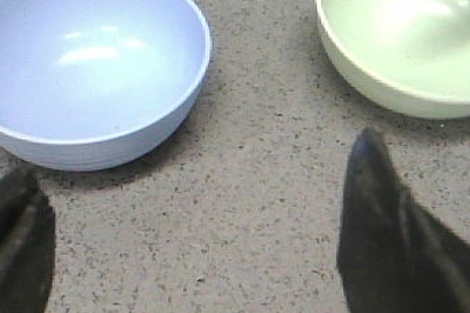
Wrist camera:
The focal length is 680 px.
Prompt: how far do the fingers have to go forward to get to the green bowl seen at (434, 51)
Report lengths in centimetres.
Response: about 30.5 centimetres

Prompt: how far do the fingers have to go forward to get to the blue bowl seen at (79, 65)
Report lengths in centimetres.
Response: about 28.2 centimetres

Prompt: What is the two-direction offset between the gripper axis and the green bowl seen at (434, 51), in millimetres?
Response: 145 millimetres right and 68 millimetres down

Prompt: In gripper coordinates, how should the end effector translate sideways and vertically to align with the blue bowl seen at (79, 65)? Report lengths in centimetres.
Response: 7.3 centimetres left and 6.8 centimetres down

